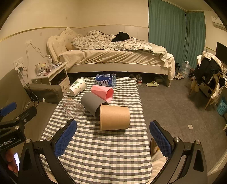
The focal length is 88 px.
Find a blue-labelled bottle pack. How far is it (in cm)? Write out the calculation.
Position in the image: (105, 82)
Opposite edges: (95, 80), (116, 80)
Size in the image = 116 - 95 = 21 px
True size ≈ 11.1 cm
Distance = focal length · true size / size in the image = 88 · 11.1 / 21 = 46.5 cm
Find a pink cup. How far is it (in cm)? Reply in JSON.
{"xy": [104, 92], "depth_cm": 36.6}
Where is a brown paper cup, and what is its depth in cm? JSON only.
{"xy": [115, 118], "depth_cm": 24.5}
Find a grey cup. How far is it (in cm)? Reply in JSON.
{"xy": [91, 103], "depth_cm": 30.6}
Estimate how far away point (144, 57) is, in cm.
117.8
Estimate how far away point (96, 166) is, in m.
0.186
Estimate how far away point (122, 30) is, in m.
2.096
